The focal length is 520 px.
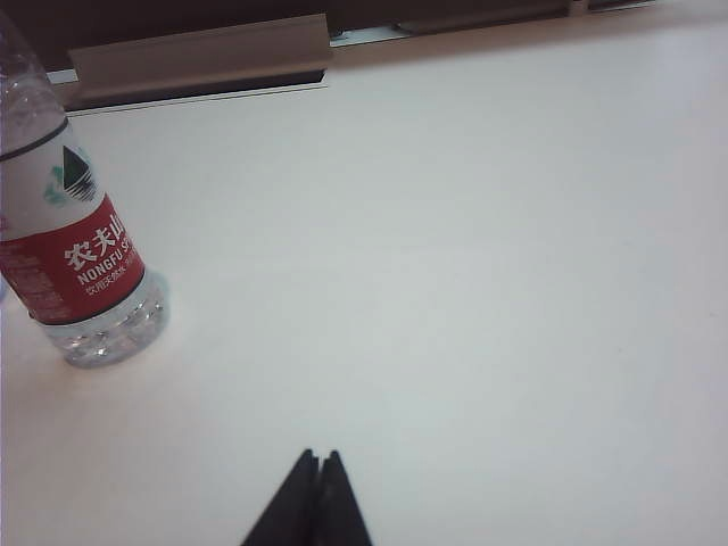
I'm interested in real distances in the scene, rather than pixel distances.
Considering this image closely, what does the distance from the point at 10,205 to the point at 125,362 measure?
10.7 centimetres

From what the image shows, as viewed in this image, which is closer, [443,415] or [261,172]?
[443,415]

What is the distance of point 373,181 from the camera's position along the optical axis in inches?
16.19

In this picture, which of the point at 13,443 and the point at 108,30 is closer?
the point at 13,443

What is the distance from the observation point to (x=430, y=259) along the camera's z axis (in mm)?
321

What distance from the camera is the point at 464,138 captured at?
44.4 centimetres

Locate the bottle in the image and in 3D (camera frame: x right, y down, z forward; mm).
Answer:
[72, 256], at (-141, -7, 246)

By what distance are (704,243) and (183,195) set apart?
38.5 centimetres

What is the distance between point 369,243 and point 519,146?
0.164 m

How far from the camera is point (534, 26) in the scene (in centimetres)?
65.5

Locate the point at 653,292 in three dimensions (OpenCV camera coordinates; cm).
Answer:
(14.7, 1.1, 27.0)

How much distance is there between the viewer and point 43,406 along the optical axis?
0.276 m

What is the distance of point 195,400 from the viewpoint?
26.2 centimetres

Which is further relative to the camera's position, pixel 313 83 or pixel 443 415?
pixel 313 83

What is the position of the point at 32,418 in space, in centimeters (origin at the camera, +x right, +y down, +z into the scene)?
(-17.6, 7.6, 27.0)

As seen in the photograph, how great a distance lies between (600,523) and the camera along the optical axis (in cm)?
18.7

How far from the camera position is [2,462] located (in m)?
0.251

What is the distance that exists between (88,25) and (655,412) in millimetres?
811
